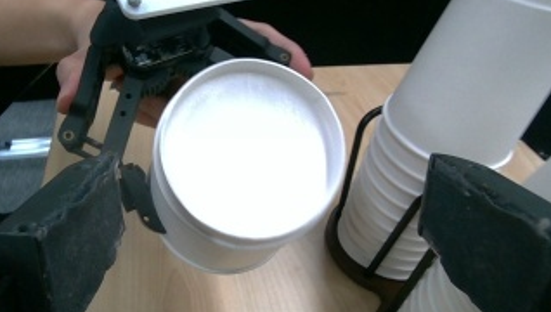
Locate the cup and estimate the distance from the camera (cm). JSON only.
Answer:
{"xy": [246, 160], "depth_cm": 12.9}

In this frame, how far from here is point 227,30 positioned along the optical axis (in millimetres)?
216

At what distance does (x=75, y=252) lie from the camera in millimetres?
68

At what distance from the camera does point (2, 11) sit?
0.862 feet

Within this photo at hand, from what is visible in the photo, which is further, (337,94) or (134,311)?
(337,94)

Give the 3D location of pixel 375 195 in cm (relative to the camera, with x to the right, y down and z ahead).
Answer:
(7.5, 3.0, 29.7)

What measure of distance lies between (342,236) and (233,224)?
253 millimetres

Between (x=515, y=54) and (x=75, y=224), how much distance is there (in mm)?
217

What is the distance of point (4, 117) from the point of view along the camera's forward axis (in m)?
1.307

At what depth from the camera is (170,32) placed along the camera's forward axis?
18.5cm

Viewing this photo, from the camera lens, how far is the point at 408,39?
143.0 cm

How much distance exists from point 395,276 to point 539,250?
11.10 inches

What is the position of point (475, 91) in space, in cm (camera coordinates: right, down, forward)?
(11.0, -3.6, 21.8)

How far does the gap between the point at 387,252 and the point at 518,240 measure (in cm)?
24.7

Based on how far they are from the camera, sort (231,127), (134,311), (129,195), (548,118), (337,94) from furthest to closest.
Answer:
(548,118) → (337,94) → (134,311) → (129,195) → (231,127)

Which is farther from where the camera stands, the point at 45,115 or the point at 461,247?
the point at 45,115

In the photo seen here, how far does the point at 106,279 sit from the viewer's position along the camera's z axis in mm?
306

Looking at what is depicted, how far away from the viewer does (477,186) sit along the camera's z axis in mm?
82
